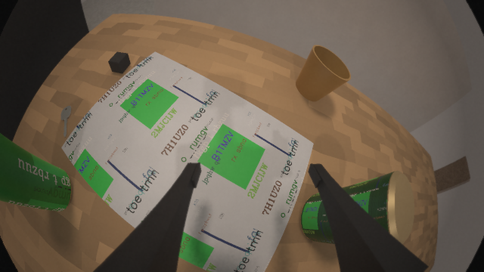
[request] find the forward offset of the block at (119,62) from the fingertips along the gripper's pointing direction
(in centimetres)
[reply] approx. 11.6 centimetres
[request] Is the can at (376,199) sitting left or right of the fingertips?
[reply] right
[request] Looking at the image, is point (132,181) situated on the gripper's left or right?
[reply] left
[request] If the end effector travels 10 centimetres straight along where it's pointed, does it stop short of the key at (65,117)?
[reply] no
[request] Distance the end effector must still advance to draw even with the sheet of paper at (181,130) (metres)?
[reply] approx. 0.082 metres
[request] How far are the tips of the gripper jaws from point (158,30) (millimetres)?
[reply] approx. 326 millimetres
